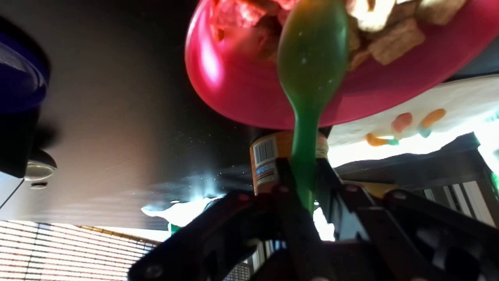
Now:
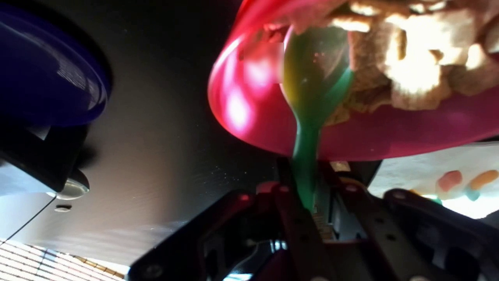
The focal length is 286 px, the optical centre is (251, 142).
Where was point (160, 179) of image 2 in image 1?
[127, 149]
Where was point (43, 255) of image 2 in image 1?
[38, 225]
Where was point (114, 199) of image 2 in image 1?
[87, 172]
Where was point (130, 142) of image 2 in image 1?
[87, 118]
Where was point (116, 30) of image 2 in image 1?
[35, 10]
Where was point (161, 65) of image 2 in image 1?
[95, 42]
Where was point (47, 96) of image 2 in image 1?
out of view
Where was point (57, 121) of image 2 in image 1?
[1, 107]
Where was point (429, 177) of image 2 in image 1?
[383, 121]
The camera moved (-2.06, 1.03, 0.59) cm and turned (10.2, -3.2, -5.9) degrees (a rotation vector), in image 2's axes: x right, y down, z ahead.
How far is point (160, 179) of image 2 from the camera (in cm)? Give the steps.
Match in image 1: (127, 149)
Lens distortion: small
Without the rotation = (127, 149) rotated by (-10.2, 3.2, 5.9) degrees = (141, 188)
Disparity in x = 141 − 160 = -19 px
Pixels from centre = 141 − 251 = -110 px
Depth = (focal length × move right − pixels from centre × move ahead) ÷ disparity = (286 × (-2.06) − (-110) × 0.59) ÷ (-19) = (-589.16 − (-64.9)) ÷ (-19) = -524.26 ÷ (-19) = 27.6 cm
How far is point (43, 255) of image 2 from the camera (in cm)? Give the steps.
Match in image 1: (38, 225)
Lens distortion: small
Without the rotation = (38, 225) rotated by (-10.2, 3.2, 5.9) degrees = (40, 256)
Disparity in x = 40 − 43 = -3 px, too small to triangulate
Estimated depth ≈ 106.8 cm
